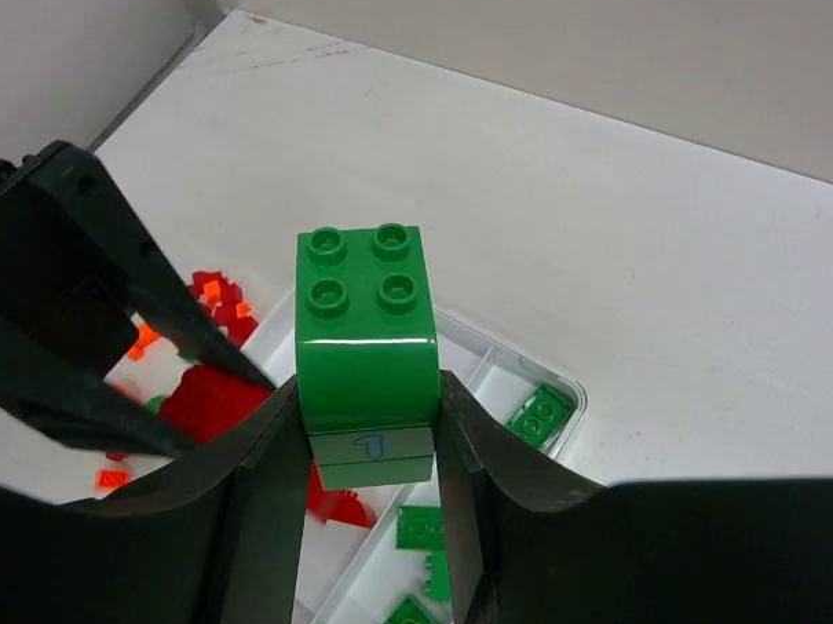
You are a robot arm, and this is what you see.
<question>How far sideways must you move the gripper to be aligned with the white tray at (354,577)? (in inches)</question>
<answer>left 1.0 inches</answer>
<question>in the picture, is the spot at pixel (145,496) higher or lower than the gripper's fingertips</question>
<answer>lower</answer>
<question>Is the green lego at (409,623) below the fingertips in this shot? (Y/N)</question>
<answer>Y</answer>
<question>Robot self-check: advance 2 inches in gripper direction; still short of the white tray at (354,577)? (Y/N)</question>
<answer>N</answer>
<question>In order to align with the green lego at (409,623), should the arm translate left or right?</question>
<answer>right</answer>
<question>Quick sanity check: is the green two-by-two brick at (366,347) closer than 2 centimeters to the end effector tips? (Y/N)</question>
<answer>N</answer>
